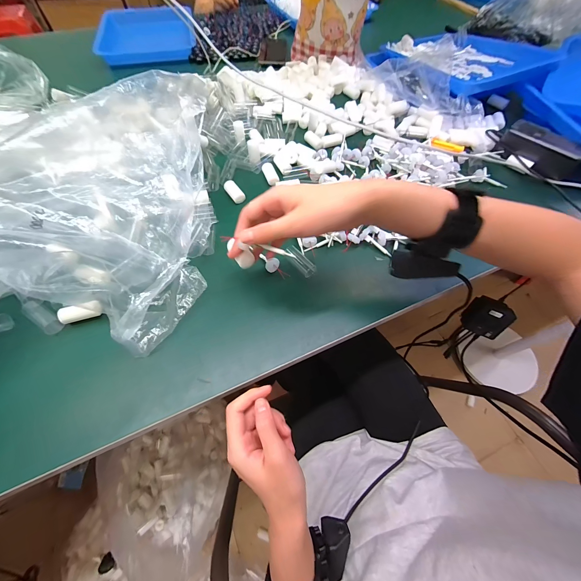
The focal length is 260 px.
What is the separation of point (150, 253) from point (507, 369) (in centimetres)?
129.8

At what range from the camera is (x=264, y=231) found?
243 mm

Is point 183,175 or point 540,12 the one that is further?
point 540,12

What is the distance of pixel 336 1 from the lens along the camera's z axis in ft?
1.892

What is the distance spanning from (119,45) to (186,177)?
71.5 centimetres

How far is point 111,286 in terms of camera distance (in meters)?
0.302

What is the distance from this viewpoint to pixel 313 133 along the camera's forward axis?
0.514 m

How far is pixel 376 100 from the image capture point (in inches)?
22.81

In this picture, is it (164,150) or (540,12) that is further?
(540,12)

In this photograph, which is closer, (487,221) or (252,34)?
(487,221)

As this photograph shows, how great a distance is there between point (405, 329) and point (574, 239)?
1048 millimetres

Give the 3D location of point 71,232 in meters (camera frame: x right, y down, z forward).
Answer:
(-0.235, -0.063, 0.275)

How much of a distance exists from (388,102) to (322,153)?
23.9cm

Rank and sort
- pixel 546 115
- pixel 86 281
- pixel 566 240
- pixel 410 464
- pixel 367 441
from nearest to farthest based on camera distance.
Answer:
pixel 566 240 → pixel 86 281 → pixel 410 464 → pixel 367 441 → pixel 546 115

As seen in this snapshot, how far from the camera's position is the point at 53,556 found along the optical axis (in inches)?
28.44

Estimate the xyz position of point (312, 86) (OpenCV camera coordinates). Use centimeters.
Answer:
(5.0, -47.0, 58.9)

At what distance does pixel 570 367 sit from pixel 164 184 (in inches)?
18.12

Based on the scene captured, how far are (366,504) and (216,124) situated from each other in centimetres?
69.8

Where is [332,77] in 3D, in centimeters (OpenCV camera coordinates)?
(10.0, -51.3, 61.6)

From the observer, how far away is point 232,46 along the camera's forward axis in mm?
718

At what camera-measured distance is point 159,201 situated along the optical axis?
0.992 ft

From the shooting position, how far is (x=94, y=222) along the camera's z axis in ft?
0.945

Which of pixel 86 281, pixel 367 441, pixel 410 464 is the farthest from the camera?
pixel 367 441
